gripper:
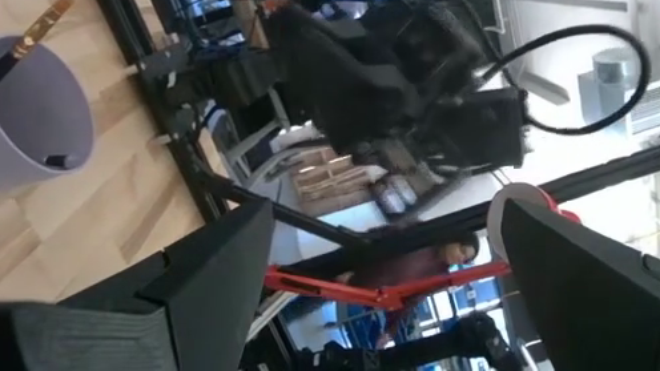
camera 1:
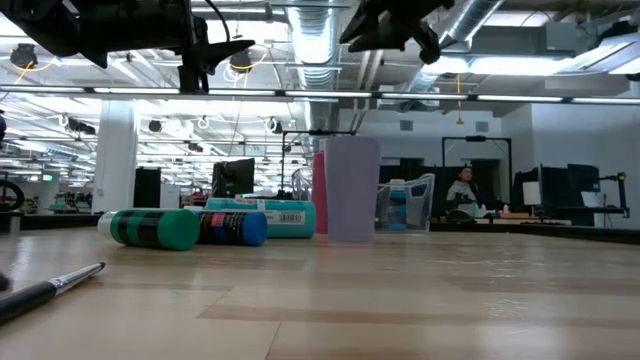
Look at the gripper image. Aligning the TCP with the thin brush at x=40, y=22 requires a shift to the left.
